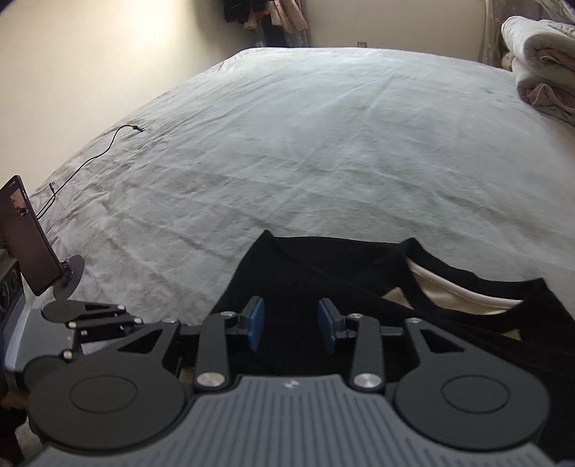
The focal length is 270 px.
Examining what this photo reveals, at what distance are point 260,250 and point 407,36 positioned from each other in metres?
2.29

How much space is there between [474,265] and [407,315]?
0.10 meters

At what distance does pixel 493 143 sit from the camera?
1.135 ft

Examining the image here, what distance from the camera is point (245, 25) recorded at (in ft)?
5.72

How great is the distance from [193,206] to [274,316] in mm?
220

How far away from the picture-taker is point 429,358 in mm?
61

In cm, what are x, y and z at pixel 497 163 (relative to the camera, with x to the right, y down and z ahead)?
(32.3, -11.6, 30.9)

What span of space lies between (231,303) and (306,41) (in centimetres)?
252.7

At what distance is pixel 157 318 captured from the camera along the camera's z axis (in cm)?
24.2

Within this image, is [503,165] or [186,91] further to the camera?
[186,91]

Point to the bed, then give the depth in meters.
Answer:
(323,144), 0.407 meters

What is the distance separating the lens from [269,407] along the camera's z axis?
47mm

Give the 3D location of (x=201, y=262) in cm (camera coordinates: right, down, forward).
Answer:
(-9.7, 2.6, 28.4)

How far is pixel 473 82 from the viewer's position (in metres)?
0.58

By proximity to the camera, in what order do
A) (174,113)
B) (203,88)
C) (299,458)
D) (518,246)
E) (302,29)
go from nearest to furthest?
(299,458), (518,246), (174,113), (203,88), (302,29)

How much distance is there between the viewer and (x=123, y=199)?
42.0 centimetres

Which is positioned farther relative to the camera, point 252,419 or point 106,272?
point 106,272

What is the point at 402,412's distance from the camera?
44mm
